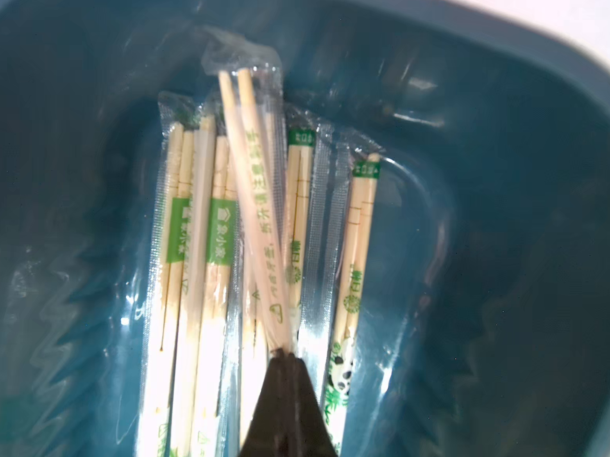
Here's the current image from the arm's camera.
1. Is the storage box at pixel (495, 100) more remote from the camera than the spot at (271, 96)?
no
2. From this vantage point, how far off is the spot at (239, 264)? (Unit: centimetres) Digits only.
11.8
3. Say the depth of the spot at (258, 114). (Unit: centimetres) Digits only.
9.0
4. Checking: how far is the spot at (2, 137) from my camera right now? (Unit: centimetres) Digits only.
6.3
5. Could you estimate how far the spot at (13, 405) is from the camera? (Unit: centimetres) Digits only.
9.0
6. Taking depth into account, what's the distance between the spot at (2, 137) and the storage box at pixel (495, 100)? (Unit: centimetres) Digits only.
12.7
